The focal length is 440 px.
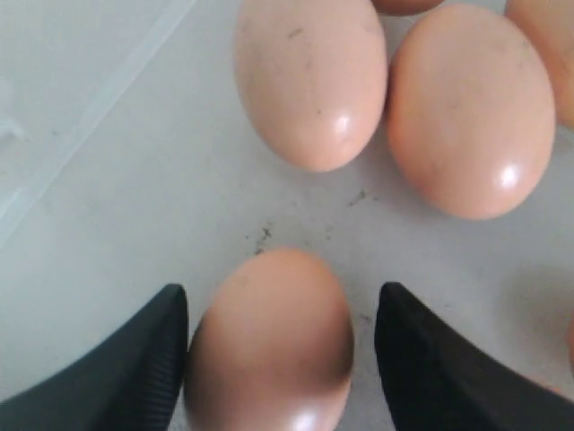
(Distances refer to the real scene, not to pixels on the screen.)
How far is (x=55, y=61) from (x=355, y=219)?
0.119 m

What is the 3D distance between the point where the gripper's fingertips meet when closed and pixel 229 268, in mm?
34

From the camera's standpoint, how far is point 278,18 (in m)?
0.111

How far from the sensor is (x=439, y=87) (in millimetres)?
111

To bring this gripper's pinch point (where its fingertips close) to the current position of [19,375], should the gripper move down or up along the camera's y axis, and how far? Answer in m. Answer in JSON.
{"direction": "down", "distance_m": 0.026}

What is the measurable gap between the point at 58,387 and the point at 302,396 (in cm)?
4.7

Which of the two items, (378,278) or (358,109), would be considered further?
(378,278)

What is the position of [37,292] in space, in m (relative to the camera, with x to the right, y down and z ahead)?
(-0.082, 0.032, 0.148)

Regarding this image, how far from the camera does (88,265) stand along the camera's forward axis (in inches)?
5.84

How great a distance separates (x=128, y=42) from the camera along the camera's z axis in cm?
15.8

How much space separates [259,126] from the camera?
0.388 ft

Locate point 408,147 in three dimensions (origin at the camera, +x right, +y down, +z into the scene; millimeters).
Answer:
(32, -13, 116)

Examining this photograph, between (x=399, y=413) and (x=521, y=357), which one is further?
(x=521, y=357)

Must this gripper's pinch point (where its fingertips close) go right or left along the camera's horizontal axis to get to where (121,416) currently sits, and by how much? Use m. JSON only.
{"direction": "left", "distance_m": 0.025}

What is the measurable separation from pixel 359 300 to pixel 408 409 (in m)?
0.058

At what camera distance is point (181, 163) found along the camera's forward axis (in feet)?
0.499

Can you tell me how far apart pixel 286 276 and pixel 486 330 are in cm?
7.9

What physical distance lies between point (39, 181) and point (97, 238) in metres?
0.028

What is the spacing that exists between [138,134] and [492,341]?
0.136 metres

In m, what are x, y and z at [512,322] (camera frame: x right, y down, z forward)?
(0.074, 0.041, 0.145)

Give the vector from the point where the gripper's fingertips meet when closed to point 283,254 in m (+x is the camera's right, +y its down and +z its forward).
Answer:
(0.000, -0.017, -0.004)

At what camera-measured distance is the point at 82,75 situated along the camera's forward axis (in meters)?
0.157

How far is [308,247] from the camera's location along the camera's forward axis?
0.485ft

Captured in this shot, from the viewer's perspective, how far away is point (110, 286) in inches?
5.80

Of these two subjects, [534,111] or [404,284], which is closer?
[534,111]
